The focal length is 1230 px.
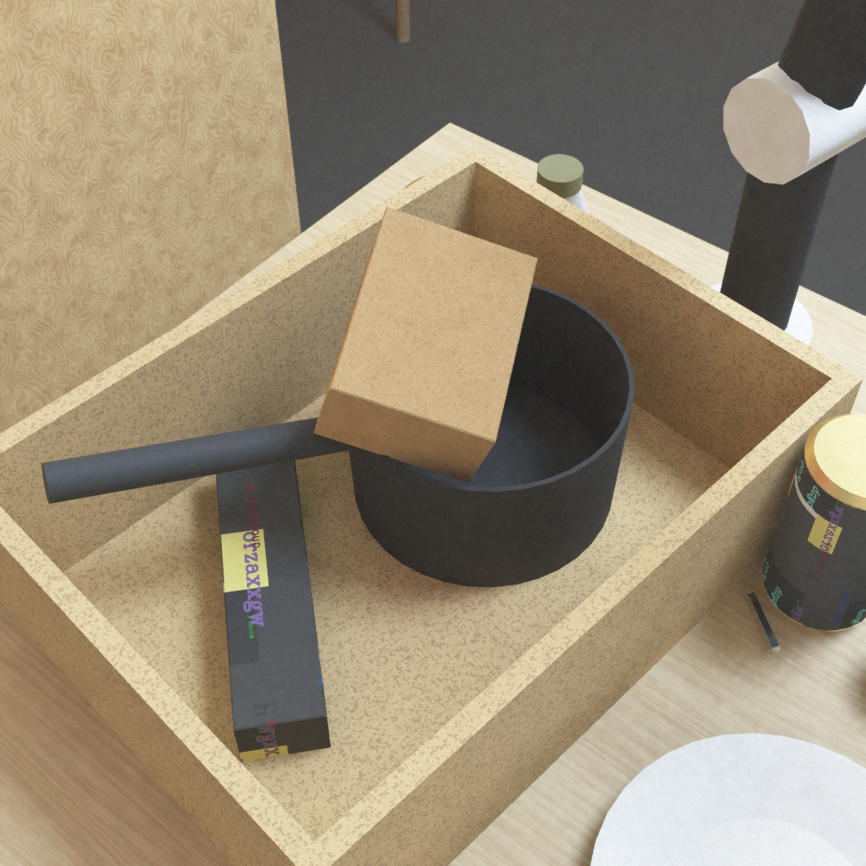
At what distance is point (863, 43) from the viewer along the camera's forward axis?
25.25 inches

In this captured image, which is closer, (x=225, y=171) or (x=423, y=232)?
(x=423, y=232)

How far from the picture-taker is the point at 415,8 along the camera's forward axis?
254.9cm

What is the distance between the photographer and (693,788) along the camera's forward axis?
2.089ft

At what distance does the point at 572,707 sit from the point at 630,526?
0.163m

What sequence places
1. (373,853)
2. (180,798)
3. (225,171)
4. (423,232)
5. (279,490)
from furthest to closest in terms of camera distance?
(225,171), (279,490), (423,232), (180,798), (373,853)

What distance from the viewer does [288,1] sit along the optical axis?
8.434 ft

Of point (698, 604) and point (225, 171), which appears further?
point (225, 171)

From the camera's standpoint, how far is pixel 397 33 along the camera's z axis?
8.057 ft

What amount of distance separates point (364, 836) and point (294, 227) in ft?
2.903

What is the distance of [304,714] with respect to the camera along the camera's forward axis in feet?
2.087

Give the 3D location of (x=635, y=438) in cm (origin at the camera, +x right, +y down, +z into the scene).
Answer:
(13.2, 0.4, 80.5)

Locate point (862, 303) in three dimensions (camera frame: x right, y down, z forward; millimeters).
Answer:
(684, -206, 1958)

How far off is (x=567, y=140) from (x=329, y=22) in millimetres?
611

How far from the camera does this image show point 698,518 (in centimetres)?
61.7

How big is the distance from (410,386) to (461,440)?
0.126ft

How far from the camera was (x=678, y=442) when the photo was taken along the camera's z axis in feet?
2.634

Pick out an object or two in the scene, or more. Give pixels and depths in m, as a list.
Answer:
- box (269,615): 0.676 m
